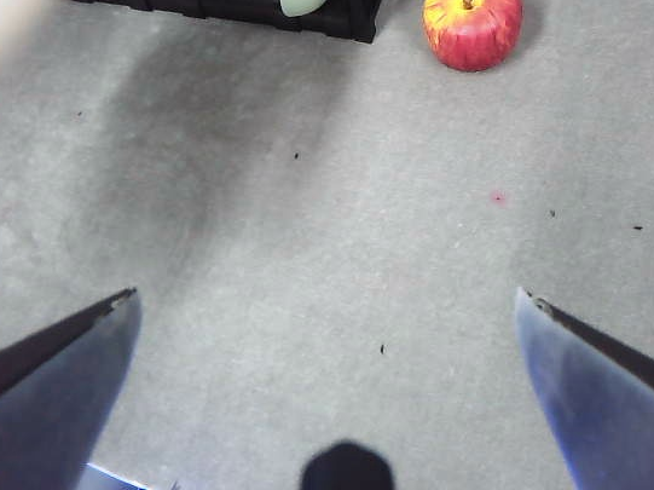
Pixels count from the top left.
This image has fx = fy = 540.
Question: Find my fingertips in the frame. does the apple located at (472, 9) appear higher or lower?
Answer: higher

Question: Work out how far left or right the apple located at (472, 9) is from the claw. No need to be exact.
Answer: right: 9 cm

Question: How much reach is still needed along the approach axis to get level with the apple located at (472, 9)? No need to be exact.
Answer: 29 cm

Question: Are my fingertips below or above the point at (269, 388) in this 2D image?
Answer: above

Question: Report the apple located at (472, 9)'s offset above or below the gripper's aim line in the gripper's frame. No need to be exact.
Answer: up: 6 cm

